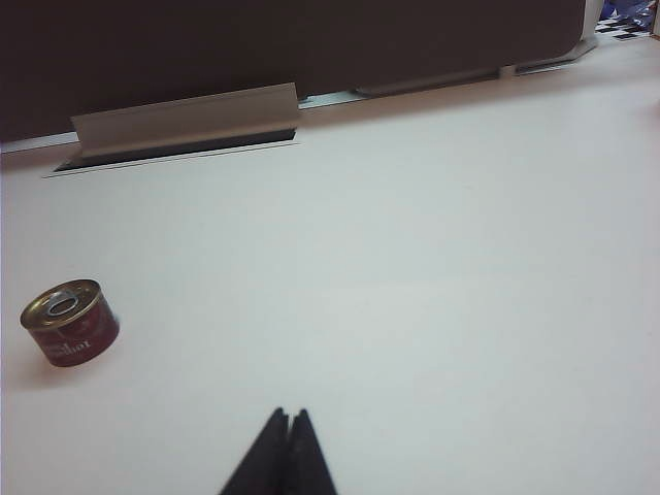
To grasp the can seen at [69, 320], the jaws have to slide left.
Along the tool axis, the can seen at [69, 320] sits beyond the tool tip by 18 cm.
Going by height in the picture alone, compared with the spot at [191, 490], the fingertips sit higher.
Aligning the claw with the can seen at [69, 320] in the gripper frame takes 17 cm left and 13 cm down.
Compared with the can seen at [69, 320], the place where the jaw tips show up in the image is lower.
